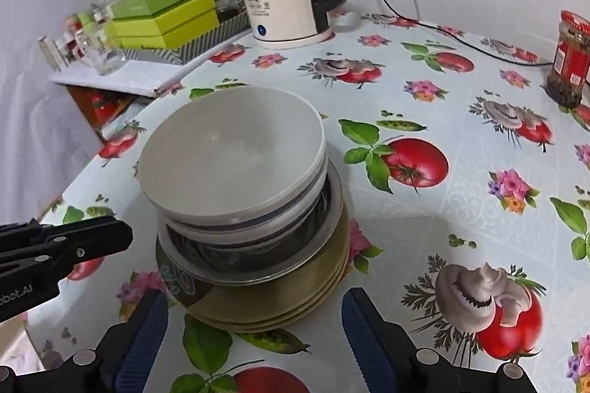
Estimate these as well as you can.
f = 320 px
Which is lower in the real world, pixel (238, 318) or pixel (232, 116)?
Pixel (238, 318)

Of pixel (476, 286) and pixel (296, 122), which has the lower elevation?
Pixel (476, 286)

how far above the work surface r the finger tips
Around 0.097 m

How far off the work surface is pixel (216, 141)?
Around 0.095 m

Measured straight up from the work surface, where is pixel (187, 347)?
Around 0.000 m

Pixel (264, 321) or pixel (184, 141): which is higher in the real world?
Pixel (184, 141)

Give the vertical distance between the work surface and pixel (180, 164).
Around 0.100 m

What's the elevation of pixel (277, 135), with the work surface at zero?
Around 0.096 m

